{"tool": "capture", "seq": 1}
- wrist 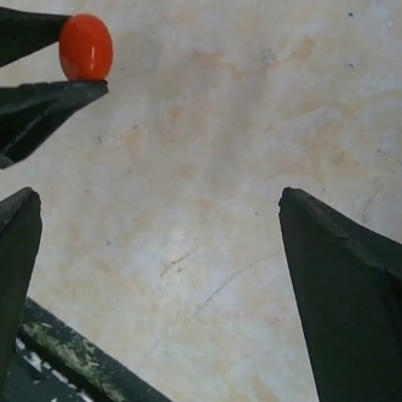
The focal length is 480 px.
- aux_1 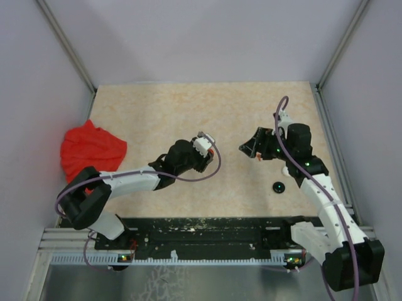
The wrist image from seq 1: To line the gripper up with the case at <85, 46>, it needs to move 5cm to the left.
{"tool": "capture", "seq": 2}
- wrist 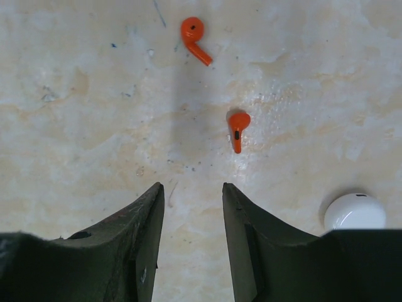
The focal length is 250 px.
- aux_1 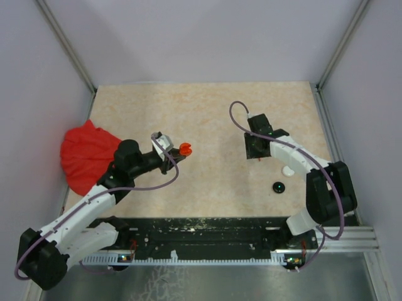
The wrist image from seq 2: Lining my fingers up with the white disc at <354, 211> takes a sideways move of 13cm to the right.
